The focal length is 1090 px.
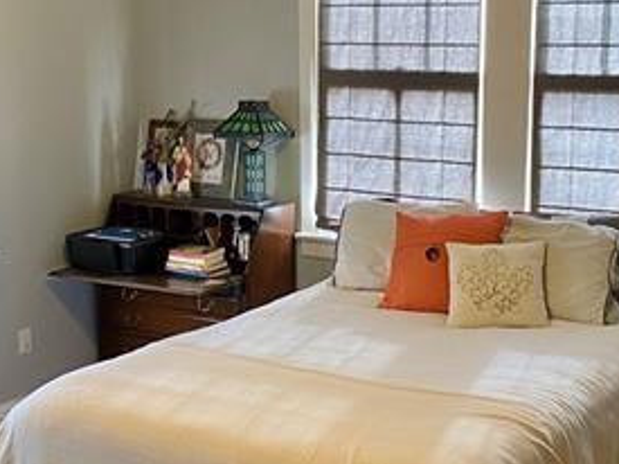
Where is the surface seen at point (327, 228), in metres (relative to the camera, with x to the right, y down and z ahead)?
(0.08, -0.01, 4.81)

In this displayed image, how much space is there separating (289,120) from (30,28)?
3.82 feet

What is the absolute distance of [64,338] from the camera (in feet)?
16.5

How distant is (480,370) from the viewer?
315cm

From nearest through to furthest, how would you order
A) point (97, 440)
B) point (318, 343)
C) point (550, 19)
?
point (97, 440), point (318, 343), point (550, 19)

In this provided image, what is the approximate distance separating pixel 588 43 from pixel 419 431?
2009mm

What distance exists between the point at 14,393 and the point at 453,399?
255 centimetres

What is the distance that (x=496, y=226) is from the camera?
3964 mm

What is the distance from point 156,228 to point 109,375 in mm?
1983

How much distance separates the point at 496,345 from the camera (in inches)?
135

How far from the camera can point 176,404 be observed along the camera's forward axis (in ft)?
9.56

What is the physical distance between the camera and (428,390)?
2.97 meters

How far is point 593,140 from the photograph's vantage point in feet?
13.5

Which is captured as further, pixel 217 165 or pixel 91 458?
pixel 217 165

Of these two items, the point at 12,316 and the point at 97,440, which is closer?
the point at 97,440

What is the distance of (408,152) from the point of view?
4.54 metres

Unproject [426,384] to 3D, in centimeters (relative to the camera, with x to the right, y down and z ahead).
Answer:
(33, 43, 303)

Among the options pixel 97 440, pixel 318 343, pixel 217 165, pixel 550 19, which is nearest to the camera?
pixel 97 440

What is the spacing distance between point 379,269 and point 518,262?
0.63 metres

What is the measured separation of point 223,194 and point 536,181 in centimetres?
146

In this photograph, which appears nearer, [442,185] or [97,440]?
[97,440]

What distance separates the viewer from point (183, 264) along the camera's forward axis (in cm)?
469

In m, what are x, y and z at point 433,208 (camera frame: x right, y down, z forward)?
(0.48, -0.09, 4.20)
